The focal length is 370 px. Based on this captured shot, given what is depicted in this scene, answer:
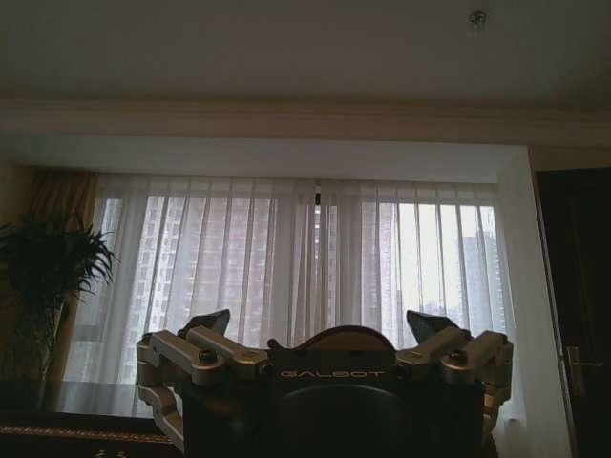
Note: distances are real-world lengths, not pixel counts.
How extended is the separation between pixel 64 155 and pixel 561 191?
3.418 metres

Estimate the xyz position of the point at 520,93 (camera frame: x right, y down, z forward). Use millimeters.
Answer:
(1342, -843, 2259)

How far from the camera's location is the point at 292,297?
9.950ft

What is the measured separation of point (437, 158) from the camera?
263.8cm

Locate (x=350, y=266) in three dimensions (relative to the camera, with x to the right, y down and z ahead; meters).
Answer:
(0.413, 0.293, 3.117)

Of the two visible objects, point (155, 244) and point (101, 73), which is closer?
point (101, 73)

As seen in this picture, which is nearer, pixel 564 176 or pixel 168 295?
pixel 564 176

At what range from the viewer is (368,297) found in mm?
3037

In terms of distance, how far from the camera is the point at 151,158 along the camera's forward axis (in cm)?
286.9

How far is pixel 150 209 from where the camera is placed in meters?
3.272

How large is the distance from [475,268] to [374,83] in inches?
69.91

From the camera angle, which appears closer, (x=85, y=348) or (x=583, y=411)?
(x=583, y=411)

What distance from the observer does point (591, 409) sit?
1829 mm

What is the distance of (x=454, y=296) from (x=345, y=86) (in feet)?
6.123

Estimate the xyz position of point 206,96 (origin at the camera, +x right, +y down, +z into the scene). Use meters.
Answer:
(-0.621, -0.886, 2.441)

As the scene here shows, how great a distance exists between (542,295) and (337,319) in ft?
4.692

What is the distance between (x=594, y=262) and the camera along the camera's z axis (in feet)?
6.569

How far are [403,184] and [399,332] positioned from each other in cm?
127.8

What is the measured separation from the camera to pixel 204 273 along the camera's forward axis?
3096mm

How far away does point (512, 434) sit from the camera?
270.4 cm

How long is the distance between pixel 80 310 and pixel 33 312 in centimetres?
74.3
